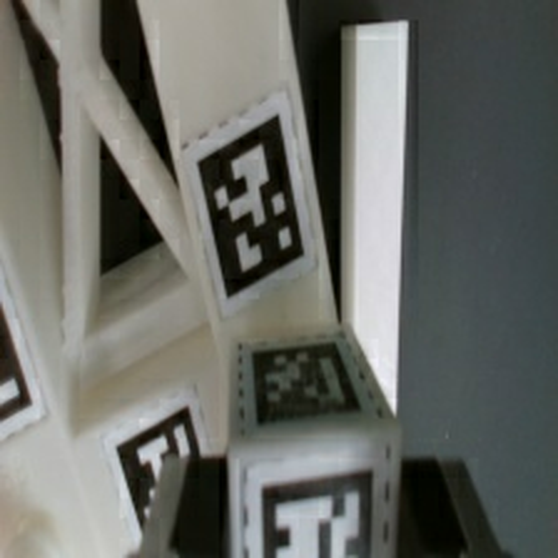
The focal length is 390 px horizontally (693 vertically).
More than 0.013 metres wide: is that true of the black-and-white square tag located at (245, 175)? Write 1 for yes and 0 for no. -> 1
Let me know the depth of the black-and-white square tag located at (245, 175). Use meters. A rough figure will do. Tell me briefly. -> 0.09 metres or so.
